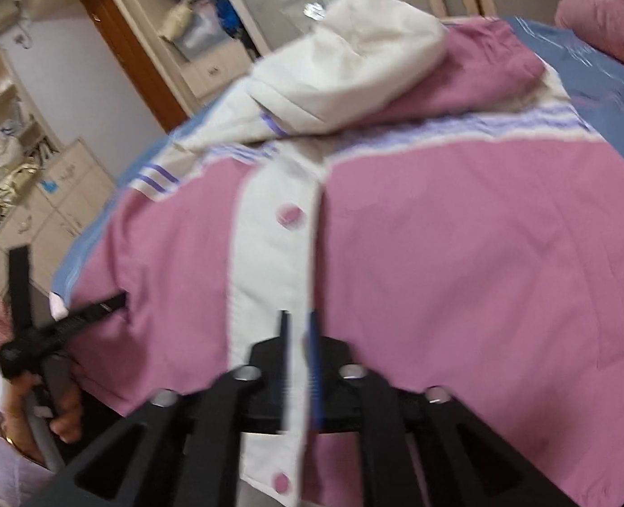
Where along the depth axis is the spot at (155, 199), counting from the camera? Tell me briefly. 307 millimetres.
Where along the depth axis is the spot at (453, 144), counting from the camera? Tell me briefly. 181 millimetres.
Where along the depth axis is the spot at (498, 177), counting from the camera? Tell me briefly. 147 millimetres.
Where along the depth axis is the spot at (438, 305), counting from the camera? Tell me briefly. 122 millimetres.
